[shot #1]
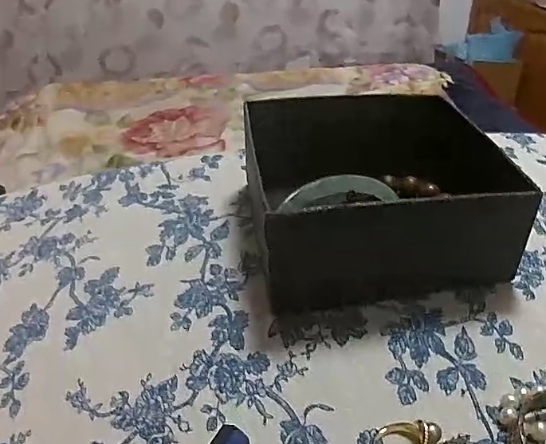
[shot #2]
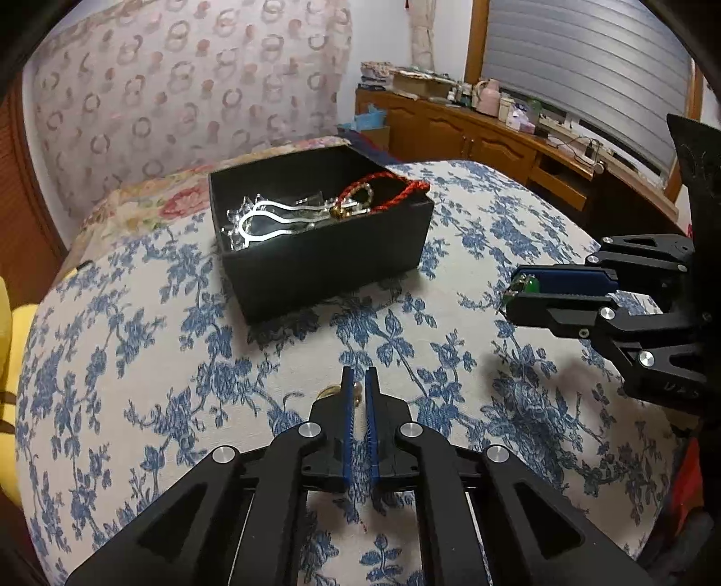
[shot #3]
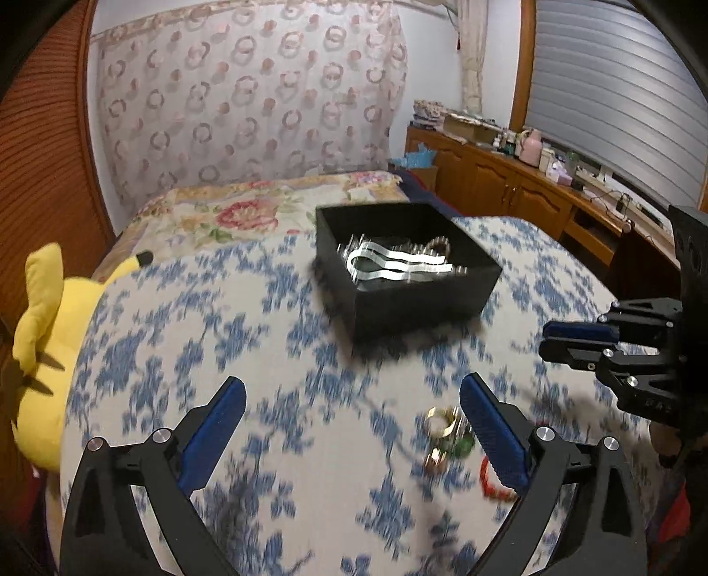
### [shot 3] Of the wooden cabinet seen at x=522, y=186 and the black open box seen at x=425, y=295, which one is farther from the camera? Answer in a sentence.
The wooden cabinet sits farther back.

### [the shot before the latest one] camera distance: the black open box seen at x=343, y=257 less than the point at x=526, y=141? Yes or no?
yes

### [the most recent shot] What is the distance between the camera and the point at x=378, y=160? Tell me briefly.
Roughly 2.023 m.

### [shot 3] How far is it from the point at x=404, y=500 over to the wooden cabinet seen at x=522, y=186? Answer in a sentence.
I get 1.565 m.

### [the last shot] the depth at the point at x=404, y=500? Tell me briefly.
Close to 0.123 m.

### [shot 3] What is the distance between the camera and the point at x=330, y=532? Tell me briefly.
0.108 m or so.

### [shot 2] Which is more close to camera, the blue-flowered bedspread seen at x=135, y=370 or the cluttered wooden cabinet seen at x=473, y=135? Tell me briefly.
The blue-flowered bedspread, I think.

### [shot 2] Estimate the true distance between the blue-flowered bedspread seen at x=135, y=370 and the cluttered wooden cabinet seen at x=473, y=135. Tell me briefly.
Straight line: 1.582 m.

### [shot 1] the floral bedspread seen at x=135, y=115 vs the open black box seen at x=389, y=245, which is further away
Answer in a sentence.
That's the floral bedspread.

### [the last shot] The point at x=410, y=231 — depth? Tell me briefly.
0.293 m or so.

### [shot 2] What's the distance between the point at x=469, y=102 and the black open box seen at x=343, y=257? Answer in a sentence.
I'd say 1.883 m.

